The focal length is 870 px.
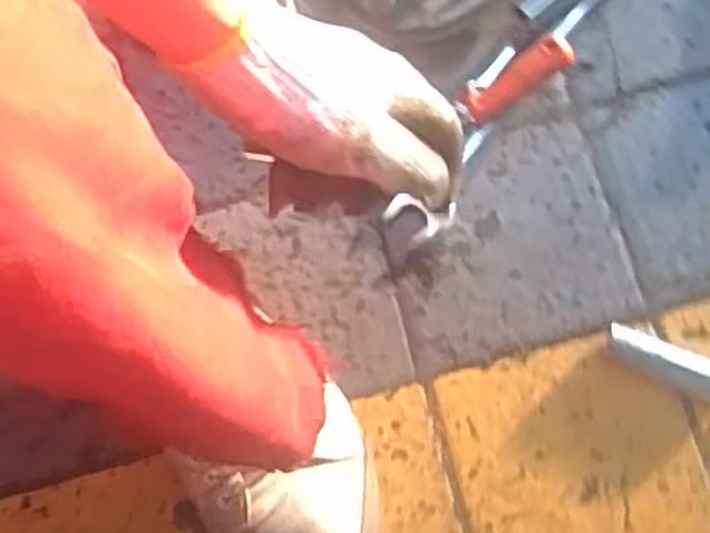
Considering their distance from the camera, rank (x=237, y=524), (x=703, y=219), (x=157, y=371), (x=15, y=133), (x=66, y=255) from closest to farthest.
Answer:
(x=15, y=133) < (x=66, y=255) < (x=157, y=371) < (x=237, y=524) < (x=703, y=219)

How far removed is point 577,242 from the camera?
1.863 feet

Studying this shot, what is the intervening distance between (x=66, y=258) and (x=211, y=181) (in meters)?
0.393

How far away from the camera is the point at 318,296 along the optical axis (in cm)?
58.3

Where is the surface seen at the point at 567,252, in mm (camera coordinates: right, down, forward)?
(141, -9, 566)

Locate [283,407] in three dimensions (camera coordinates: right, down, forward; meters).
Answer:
(-0.033, 0.066, 0.408)

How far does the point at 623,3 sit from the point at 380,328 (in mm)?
296

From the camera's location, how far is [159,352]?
29.2cm

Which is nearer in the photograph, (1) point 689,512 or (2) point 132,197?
(2) point 132,197

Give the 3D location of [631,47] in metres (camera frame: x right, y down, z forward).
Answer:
(0.198, -0.157, 0.613)

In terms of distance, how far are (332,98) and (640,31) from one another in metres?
0.304

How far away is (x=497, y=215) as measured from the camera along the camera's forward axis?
1.902 ft

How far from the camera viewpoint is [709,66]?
23.70 inches

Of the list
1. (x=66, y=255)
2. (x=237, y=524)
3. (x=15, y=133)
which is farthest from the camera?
(x=237, y=524)

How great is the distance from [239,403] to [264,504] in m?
0.152

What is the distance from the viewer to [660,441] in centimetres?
52.0

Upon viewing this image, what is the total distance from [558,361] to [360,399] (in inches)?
5.08

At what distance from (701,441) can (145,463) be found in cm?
35.1

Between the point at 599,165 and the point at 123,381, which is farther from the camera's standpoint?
the point at 599,165

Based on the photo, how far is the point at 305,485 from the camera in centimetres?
49.4

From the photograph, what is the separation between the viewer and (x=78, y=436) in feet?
1.866

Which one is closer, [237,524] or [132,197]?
[132,197]

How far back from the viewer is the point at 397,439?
1.788 ft
